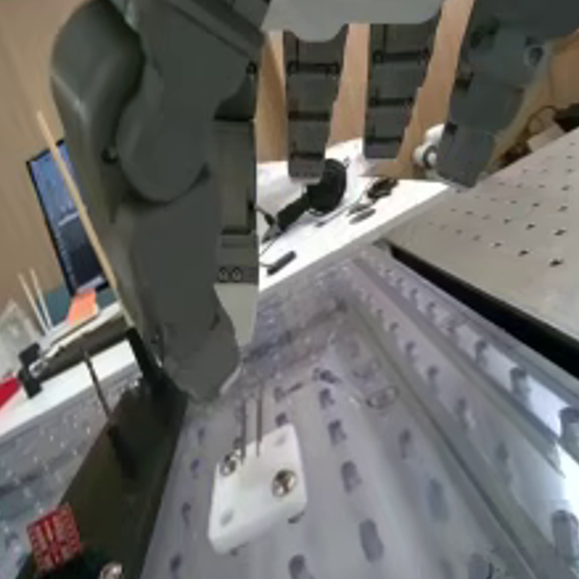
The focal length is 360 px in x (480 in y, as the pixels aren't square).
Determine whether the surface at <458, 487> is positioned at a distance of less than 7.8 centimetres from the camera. no
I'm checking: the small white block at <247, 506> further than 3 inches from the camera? yes
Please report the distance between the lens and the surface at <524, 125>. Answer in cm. Around 271.7 centimetres.
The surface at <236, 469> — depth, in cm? It's 16.4 centimetres away.
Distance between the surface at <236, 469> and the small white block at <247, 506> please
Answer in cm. I get 2.2 centimetres.
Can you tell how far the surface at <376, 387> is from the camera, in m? Looks like 0.179 metres.
